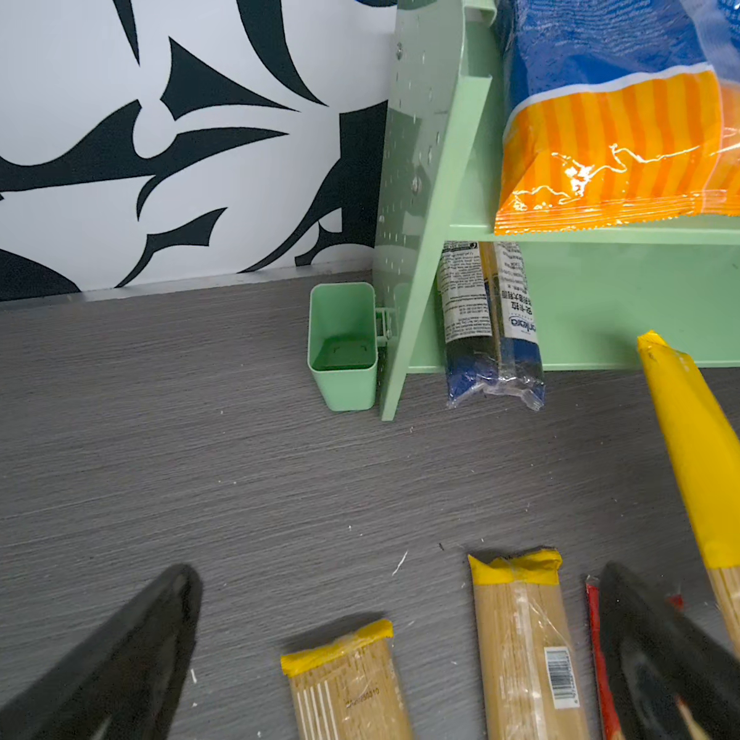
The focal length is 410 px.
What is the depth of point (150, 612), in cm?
8.3
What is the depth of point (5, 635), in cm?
33.9
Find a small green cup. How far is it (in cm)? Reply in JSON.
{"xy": [343, 332], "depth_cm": 46.9}
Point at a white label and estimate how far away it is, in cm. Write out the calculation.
Position in the image: (458, 275)
Endpoints: (439, 293), (484, 287)
Size in the image = sqrt((484 - 439)**2 + (293 - 287)**2) = 45 px
True size ~ 3.9 cm
Depth = focal length * true size / size in the image = 410 * 3.9 / 45 = 35.5 cm
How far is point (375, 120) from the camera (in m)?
0.433
